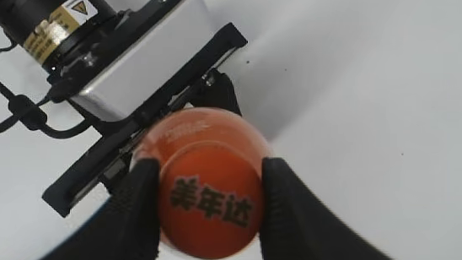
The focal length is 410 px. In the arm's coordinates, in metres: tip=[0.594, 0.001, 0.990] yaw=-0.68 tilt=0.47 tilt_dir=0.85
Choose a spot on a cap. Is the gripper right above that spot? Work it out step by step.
Cap: pixel (212, 205)
Spot straight below the gripper: (212, 193)
Gap right in the image ≈ -0.001 m
Gap up in the image ≈ -0.001 m
Image right, in the arm's axes = (cos(yaw), sin(yaw)) = (cos(-0.68), sin(-0.68)) = (0.778, -0.629)
Image up, in the arm's axes = (-sin(yaw), cos(yaw)) = (0.629, 0.778)
Move = gap right × image right + gap up × image up = -0.001 × (0.778, -0.629) + (-0.001) × (0.629, 0.778) = (-0.001, 0.000) m
New position = tip + move = (0.594, 0.001) + (-0.001, 0.000) = (0.593, 0.001) m
Length of the move = √((-0.001)² + 0.000²) = 0.001 m
Lined up (within 0.02 m)? 0.001 < 0.02, so yes
